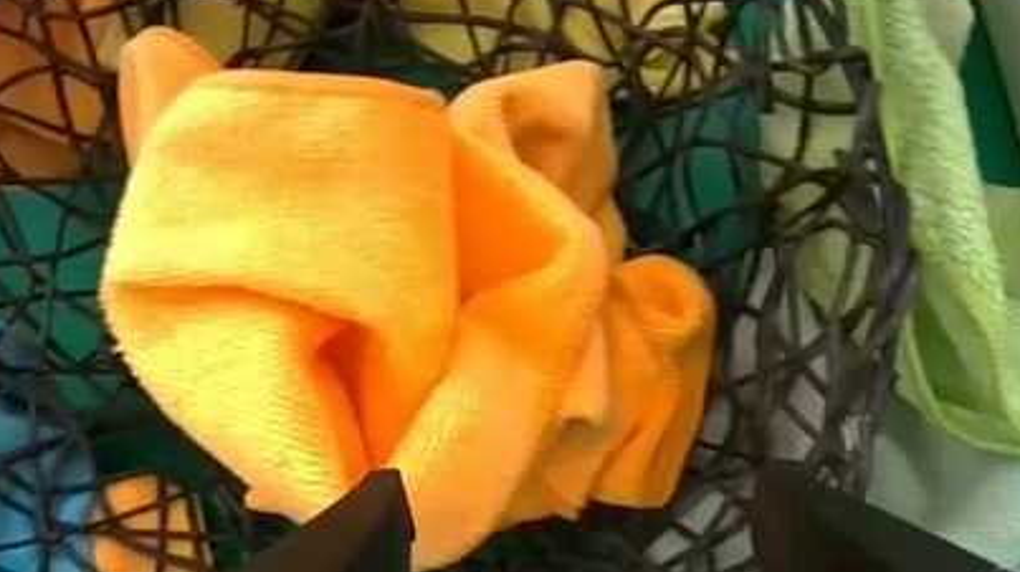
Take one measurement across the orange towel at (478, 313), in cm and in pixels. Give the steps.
Physical span ≈ 18.3 cm
Edge pixels: (101, 285), (715, 332)
Span in the image = √((715 - 101)² + (332 - 285)²) = 616 px
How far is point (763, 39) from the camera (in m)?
0.249
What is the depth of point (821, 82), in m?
0.234
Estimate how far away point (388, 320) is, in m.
0.201
